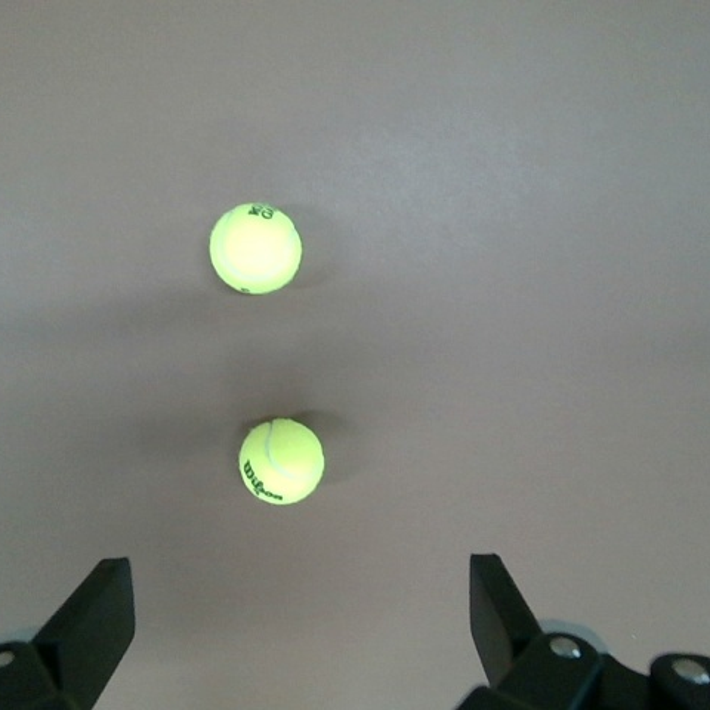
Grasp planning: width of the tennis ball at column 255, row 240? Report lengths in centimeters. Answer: 6.5cm
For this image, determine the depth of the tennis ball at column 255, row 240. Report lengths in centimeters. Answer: 40.3cm
